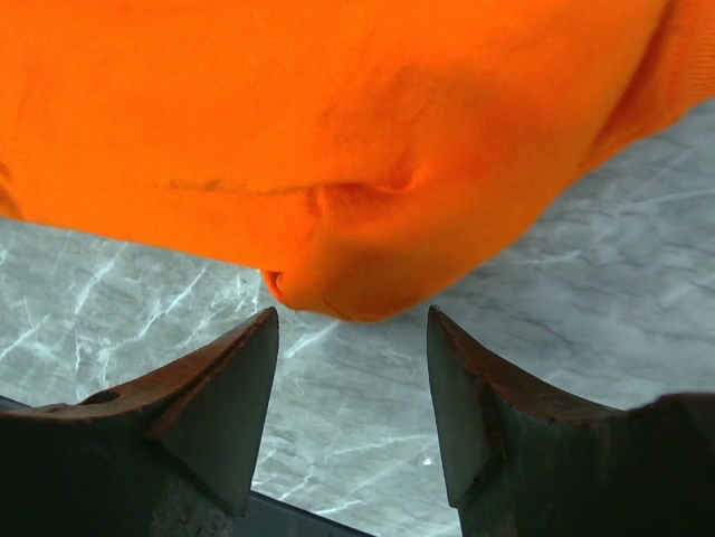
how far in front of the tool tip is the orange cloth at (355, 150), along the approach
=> About 1.4 cm, forward only.
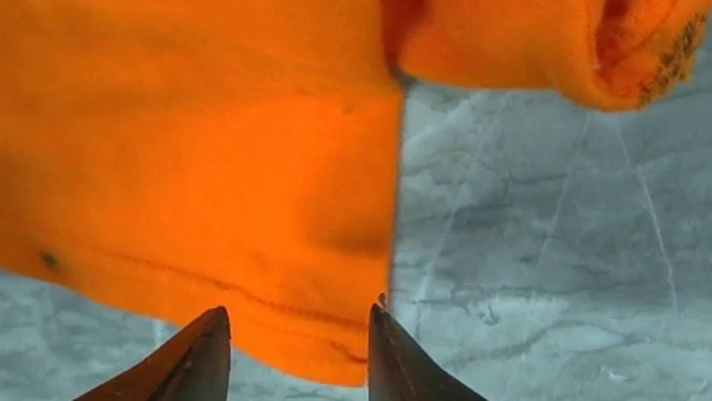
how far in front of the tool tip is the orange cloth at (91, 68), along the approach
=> About 4.7 cm, forward only.
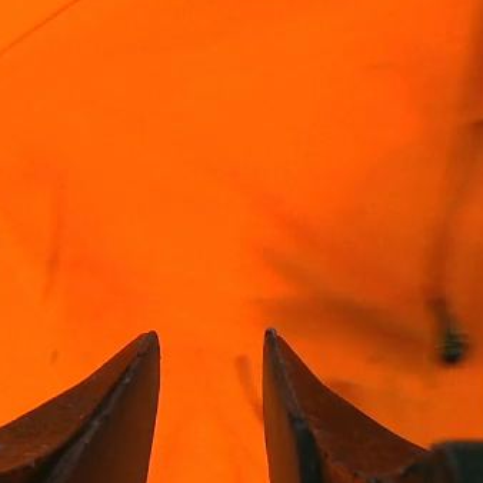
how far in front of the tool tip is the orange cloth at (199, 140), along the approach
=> About 6.9 cm, forward only.
